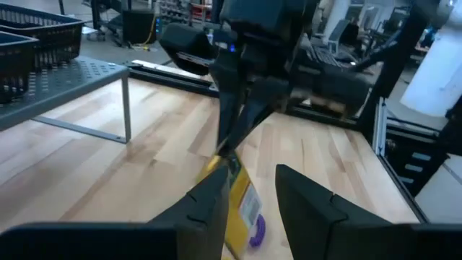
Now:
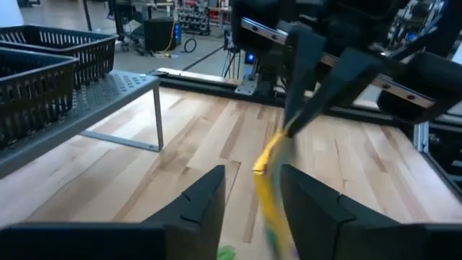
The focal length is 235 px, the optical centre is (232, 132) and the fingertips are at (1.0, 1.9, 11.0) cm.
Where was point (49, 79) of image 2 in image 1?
[2, 57]
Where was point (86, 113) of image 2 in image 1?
[44, 96]
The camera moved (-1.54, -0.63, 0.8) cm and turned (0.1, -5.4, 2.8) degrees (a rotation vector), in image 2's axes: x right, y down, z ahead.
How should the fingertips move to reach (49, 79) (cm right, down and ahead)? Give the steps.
In image 1: (2, 57)
Lens distortion: small, but the shift is too small to rely on once the turn is undone
Depth by eye ≈ 20.8 cm
Right of the camera ≈ -16.5 cm
Down from the camera ≈ -4.8 cm
Offset = (right, down, depth) - fingertips = (-16.5, -4.8, 20.8) - (1.0, 1.9, 11.0) = (-17.5, -6.7, 9.8) cm
Would the fingertips close on that exact spot? no
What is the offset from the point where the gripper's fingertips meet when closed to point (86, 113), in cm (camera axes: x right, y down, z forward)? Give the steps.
In image 1: (44, 96)
Lens distortion: small
Without the rotation = (44, 96) rotated by (-0.1, 5.4, -2.8) degrees = (77, 107)
Disparity in x = 77 - 86 = -9 px, too small to triangulate
Depth by eye ≈ 25.0 cm
Right of the camera ≈ -15.7 cm
Down from the camera ≈ -2.1 cm
Offset = (right, down, depth) - fingertips = (-15.7, -2.1, 25.0) - (1.0, 1.9, 11.0) = (-16.7, -4.0, 14.0) cm
Would the fingertips close on that exact spot? no
